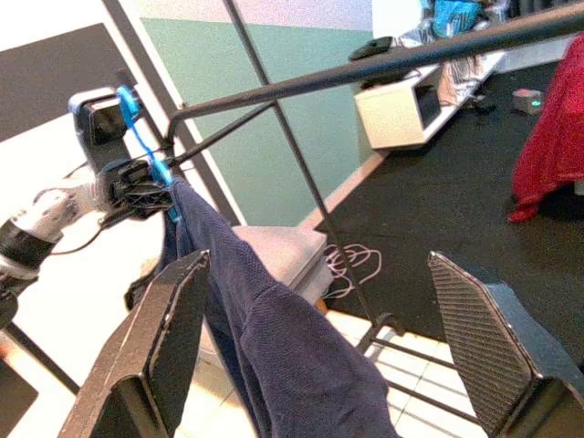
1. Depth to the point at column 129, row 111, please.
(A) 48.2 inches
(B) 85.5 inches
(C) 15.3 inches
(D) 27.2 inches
C
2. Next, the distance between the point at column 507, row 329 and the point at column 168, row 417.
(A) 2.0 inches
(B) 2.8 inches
B
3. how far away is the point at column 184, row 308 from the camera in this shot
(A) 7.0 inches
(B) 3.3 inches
B
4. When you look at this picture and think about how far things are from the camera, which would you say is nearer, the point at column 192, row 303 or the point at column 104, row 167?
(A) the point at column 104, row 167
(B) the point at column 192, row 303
B
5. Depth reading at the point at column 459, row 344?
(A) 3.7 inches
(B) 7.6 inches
A
